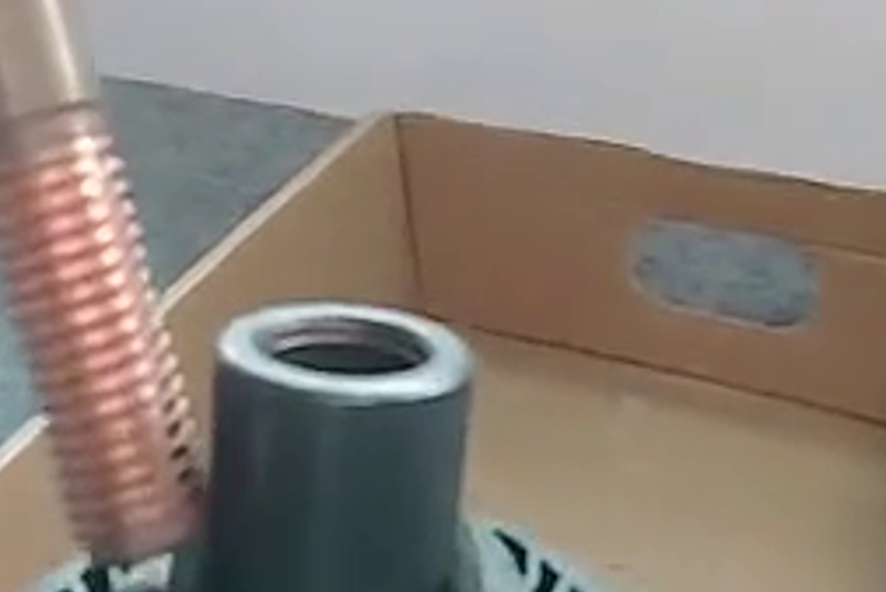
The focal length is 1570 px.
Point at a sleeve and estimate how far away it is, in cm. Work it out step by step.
Position in the image: (327, 551)
Endpoints: (173, 569), (478, 569)
Size in the image = 478 − 173 = 305 px
True size ≈ 2.3 cm
Depth = focal length × true size ÷ size in the image = 1570 × 2.3 ÷ 305 = 11.8 cm
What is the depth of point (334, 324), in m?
0.122
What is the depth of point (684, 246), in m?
0.440
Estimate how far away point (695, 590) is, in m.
0.343
